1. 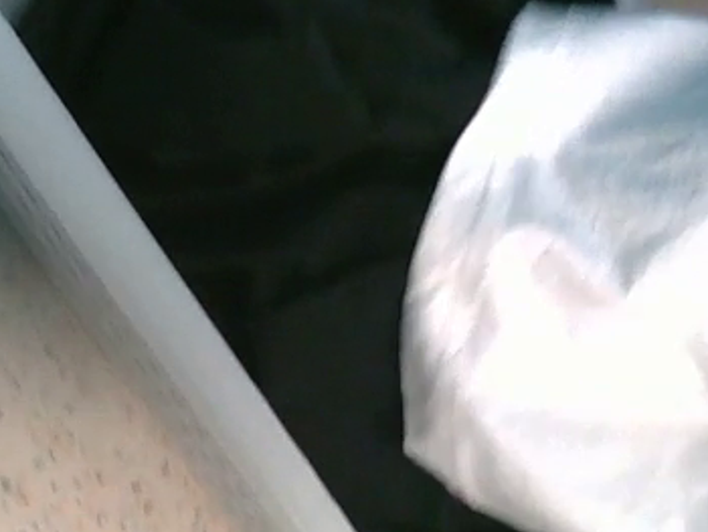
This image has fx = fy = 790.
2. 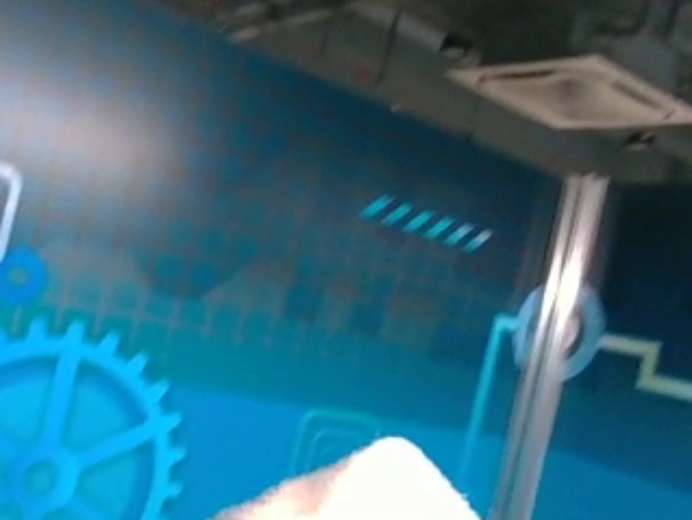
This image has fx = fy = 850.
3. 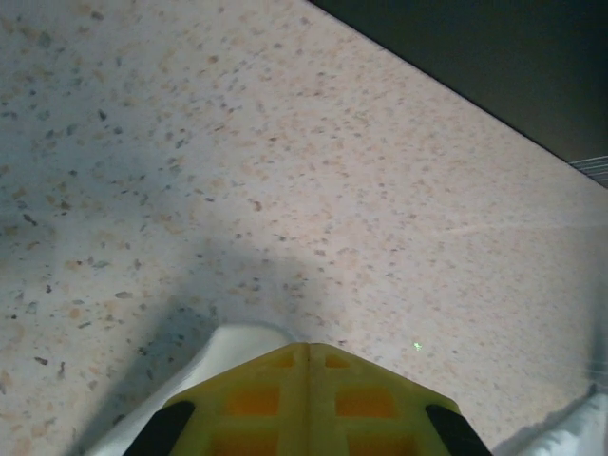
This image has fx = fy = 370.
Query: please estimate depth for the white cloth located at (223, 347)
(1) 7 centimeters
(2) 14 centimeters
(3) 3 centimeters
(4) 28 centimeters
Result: 2
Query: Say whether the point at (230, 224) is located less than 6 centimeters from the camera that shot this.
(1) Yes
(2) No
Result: 2
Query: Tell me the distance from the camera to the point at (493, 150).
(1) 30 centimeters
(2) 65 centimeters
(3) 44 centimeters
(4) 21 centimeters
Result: 1
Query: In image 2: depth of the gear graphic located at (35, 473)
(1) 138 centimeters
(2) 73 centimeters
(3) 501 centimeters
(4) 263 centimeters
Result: 2
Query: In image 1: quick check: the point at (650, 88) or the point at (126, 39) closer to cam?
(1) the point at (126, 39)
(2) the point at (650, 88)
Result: 1
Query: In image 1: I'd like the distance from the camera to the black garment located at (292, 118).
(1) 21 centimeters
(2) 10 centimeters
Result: 1
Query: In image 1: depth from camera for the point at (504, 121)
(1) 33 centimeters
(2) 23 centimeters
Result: 2
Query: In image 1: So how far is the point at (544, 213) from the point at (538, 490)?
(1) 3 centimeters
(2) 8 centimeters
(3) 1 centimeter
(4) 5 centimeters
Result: 2
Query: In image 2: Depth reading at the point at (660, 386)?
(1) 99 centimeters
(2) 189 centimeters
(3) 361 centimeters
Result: 1
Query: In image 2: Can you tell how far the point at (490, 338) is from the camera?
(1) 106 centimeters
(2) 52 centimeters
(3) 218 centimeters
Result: 1
